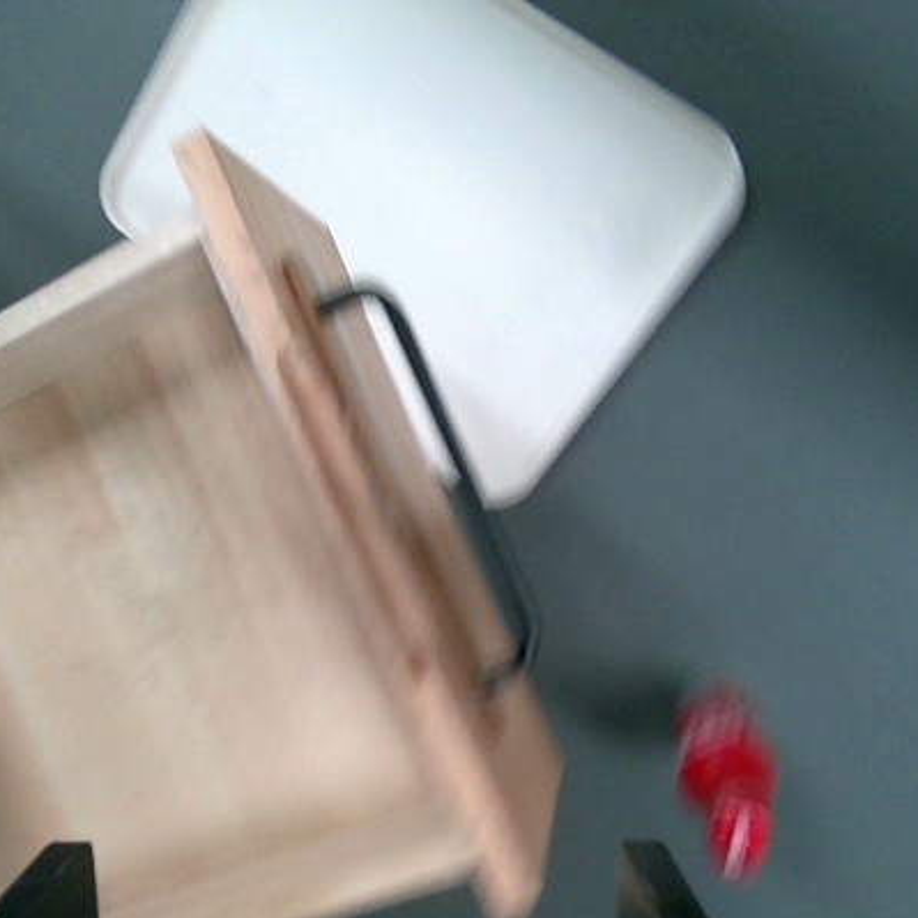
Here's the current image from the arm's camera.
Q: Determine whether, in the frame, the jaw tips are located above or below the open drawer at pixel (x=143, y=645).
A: Below
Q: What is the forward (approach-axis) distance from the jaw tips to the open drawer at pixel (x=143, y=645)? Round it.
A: 0.24 m
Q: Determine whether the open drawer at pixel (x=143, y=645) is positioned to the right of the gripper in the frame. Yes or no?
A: No
